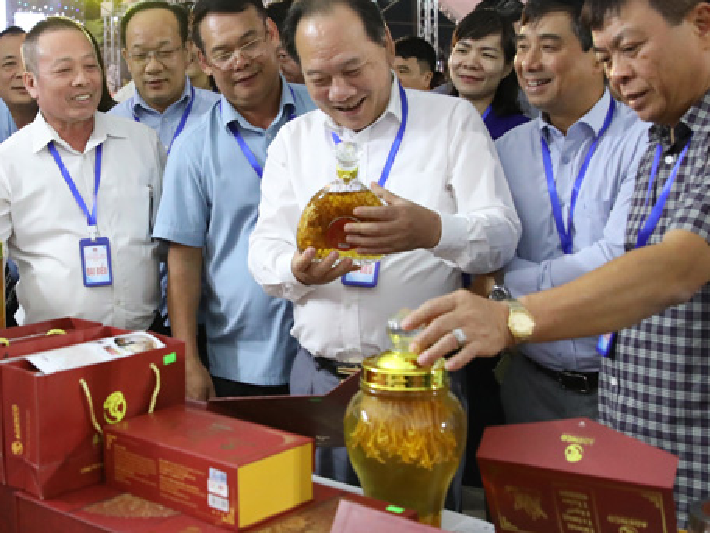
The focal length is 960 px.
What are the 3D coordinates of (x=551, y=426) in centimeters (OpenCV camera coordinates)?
(23, 19, 115)

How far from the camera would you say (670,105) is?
1575mm

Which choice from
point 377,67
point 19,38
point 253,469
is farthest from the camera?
point 19,38

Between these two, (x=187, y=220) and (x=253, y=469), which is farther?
(x=187, y=220)

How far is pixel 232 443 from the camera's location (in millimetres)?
1193

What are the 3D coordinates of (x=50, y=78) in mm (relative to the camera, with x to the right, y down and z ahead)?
(-746, -460, 2299)

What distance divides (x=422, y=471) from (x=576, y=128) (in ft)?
4.51

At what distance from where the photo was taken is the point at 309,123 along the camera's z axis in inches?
84.9

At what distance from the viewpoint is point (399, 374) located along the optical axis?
3.78 ft

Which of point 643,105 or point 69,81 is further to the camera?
point 69,81

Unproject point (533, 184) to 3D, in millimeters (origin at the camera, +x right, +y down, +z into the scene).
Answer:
(436, -203, 2404)

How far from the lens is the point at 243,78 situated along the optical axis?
249 centimetres

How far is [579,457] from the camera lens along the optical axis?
110cm

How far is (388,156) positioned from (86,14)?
12028mm

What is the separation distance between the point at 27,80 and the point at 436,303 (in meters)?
1.61

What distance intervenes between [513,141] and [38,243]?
123cm

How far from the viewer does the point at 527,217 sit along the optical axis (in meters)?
2.39

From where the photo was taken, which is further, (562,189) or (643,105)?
(562,189)

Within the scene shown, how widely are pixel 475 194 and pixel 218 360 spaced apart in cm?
87

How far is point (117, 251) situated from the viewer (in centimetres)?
236

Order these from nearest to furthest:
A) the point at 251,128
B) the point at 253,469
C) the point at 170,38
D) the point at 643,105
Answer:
the point at 253,469 < the point at 643,105 < the point at 251,128 < the point at 170,38

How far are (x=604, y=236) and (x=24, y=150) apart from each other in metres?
1.38

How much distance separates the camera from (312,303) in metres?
2.08
